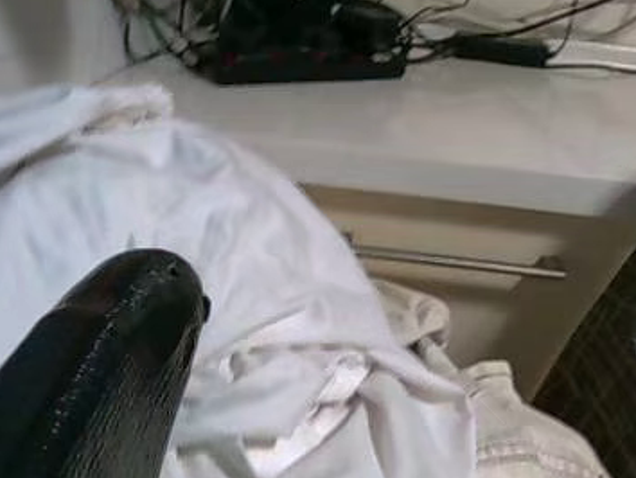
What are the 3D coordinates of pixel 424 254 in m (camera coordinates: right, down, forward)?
(0.094, 0.013, 0.638)

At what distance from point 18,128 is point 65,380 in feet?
0.80

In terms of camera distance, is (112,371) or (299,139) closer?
(112,371)

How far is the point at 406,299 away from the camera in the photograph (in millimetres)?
529

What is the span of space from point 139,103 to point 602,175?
42.3 cm

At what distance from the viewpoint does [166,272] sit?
0.10m

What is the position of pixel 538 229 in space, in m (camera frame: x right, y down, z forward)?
(0.191, -0.009, 0.621)

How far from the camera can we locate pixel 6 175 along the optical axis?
0.28 meters

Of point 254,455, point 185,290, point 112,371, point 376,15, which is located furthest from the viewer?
point 376,15

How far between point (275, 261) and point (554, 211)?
15.02 inches

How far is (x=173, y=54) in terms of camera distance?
0.84m

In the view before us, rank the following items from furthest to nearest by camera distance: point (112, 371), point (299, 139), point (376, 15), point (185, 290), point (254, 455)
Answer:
point (376, 15) > point (299, 139) > point (254, 455) > point (185, 290) > point (112, 371)

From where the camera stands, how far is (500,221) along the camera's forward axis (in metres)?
0.62

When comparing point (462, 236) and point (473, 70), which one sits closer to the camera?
point (462, 236)

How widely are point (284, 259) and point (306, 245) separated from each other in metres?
0.02

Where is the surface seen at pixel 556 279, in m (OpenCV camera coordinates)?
(0.211, 0.036, 0.635)

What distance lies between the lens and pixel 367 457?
0.874 ft

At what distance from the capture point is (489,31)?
101.1 centimetres

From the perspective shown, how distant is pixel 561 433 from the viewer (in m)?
0.33

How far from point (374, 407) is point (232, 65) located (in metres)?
0.56

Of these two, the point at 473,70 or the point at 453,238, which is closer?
the point at 453,238

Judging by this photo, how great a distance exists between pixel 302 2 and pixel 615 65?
1.468 ft

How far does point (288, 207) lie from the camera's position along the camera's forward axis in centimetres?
32.4
